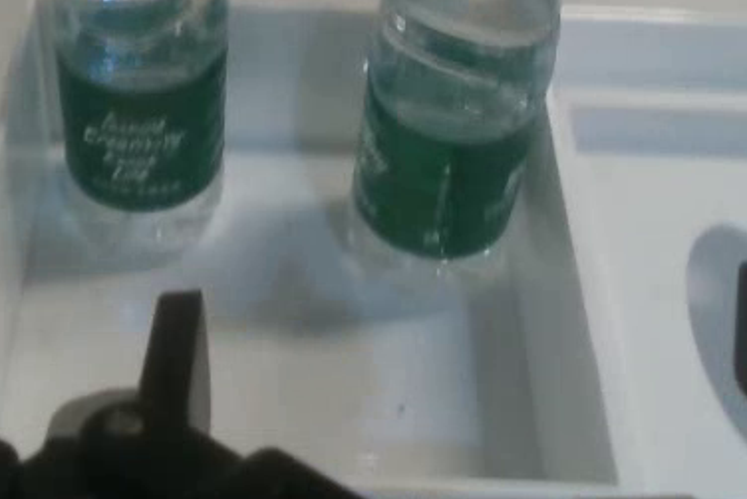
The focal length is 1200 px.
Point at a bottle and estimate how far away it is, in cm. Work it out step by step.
Location: (459, 64)
Edges: (376, 31), (553, 56)
Size in the image = √((553 - 376)² + (56 - 31)²) = 179 px
True size ≈ 5.6 cm
Depth = focal length × true size / size in the image = 1200 × 5.6 / 179 = 37.5 cm
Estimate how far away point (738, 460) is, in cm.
33.9
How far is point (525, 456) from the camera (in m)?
0.414
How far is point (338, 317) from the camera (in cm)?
45.2
